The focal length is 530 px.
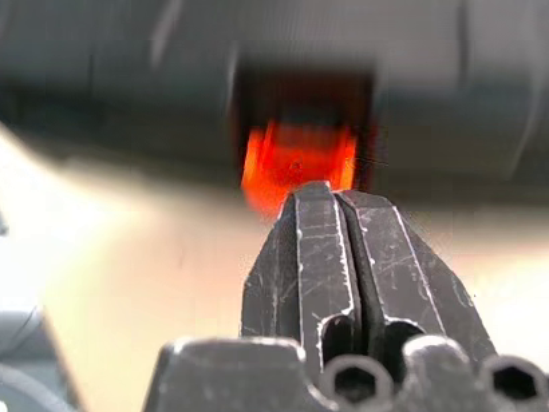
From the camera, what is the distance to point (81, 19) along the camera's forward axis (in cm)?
15.8

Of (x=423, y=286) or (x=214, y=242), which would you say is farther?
(x=214, y=242)

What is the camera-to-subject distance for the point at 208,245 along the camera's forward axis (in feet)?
0.617

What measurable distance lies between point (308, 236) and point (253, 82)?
8.1 cm

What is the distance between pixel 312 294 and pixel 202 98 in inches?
3.64

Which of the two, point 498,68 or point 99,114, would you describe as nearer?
point 498,68

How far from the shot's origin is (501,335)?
0.164 metres

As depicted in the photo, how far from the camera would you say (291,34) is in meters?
0.145

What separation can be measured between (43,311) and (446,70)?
0.151m

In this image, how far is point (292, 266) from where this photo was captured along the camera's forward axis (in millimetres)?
71

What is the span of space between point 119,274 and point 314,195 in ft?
0.398

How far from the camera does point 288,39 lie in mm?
144

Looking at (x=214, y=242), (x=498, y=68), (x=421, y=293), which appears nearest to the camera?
(x=421, y=293)

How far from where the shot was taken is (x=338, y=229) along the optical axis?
7.6 centimetres

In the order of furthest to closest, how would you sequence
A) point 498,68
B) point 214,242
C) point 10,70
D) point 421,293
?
point 214,242 → point 10,70 → point 498,68 → point 421,293

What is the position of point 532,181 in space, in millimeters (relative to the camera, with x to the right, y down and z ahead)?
(73, -7, 146)

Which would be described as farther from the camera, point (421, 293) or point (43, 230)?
point (43, 230)

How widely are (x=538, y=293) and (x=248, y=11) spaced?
0.126 m

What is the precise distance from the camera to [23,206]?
0.205 m

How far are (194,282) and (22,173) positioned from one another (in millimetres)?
87

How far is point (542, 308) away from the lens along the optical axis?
166 mm

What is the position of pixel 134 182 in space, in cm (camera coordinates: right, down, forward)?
(-5.3, -0.9, 20.3)

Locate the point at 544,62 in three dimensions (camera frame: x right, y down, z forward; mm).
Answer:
(68, -37, 130)
